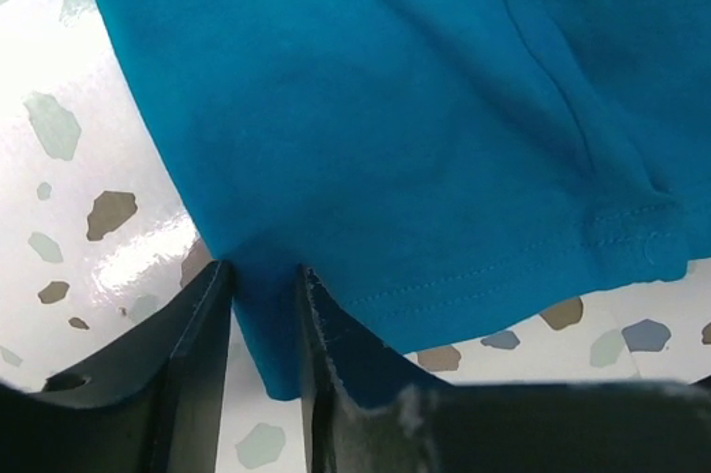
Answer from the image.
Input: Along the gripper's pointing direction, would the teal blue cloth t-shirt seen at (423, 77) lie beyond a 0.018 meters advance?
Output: yep
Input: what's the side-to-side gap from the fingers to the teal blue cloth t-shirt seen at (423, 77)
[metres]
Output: 0.043 meters to the right
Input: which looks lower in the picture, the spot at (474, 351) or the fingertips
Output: the spot at (474, 351)
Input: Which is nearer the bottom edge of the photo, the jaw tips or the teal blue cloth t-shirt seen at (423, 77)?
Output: the jaw tips
